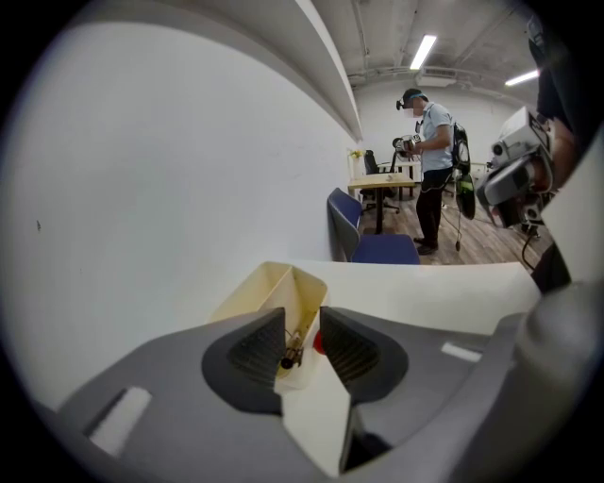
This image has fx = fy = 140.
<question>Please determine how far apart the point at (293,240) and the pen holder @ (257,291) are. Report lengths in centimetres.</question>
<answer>23.1</answer>
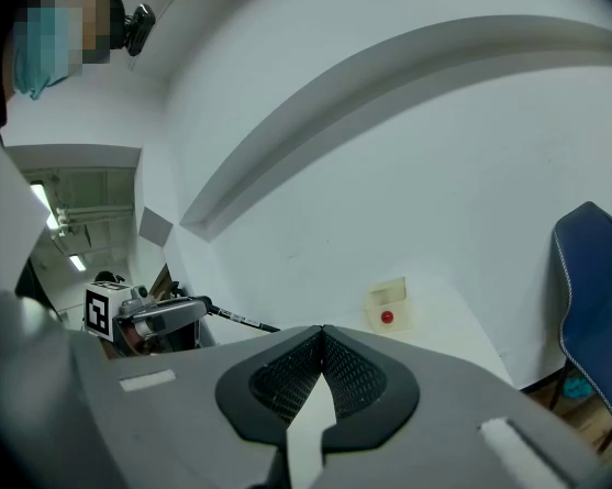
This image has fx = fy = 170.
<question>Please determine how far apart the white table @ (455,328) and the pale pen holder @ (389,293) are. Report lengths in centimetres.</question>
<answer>18.2</answer>
